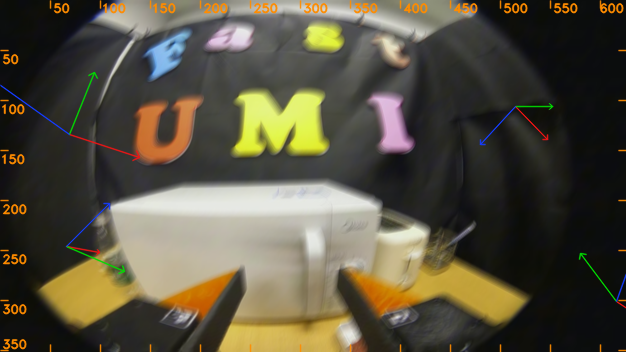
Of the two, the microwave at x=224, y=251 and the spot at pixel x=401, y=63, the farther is the spot at pixel x=401, y=63.
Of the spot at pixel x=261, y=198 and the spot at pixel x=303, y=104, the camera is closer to the spot at pixel x=261, y=198.
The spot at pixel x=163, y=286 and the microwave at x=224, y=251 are 14 centimeters apart.
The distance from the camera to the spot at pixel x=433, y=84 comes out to 72 centimeters.
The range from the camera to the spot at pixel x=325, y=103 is 69 centimeters.
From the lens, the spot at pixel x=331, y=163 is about 68 centimeters away.
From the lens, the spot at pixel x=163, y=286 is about 17 centimeters away.
